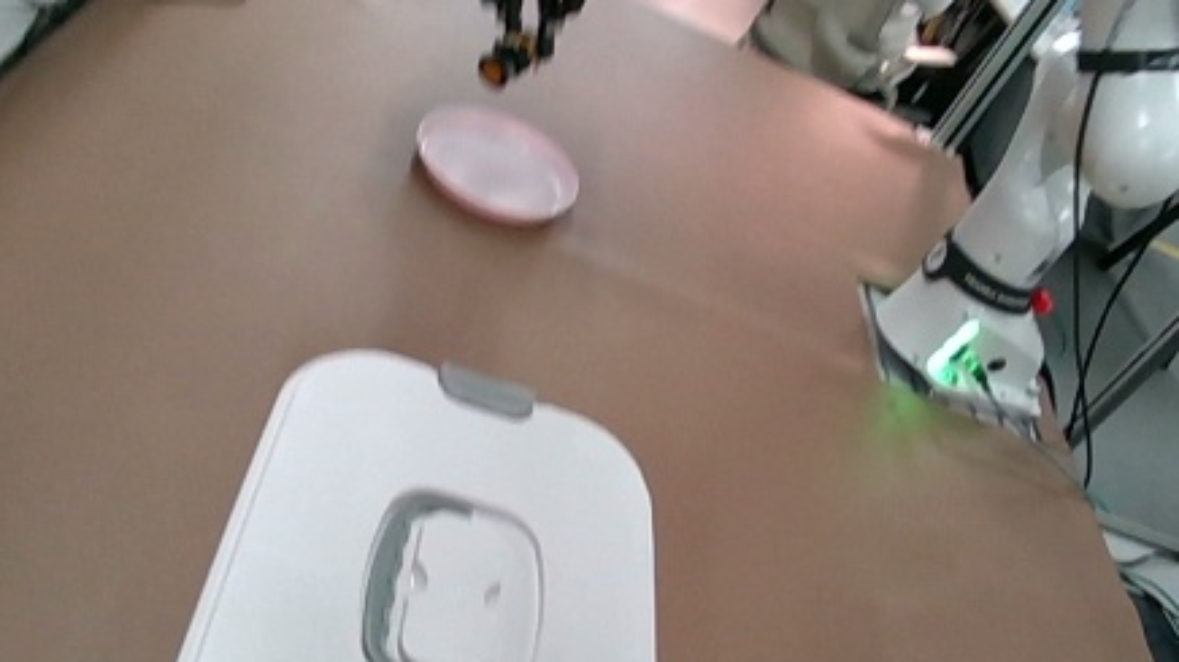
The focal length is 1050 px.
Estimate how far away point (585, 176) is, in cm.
123.6
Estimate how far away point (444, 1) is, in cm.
141.6
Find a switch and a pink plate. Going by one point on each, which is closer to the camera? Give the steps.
Switch: at (504, 66), depth ≈ 95.1 cm
Pink plate: at (501, 171), depth ≈ 113.4 cm
Compare the depths: 95.1 < 113.4
Answer: switch
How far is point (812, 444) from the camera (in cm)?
104.3
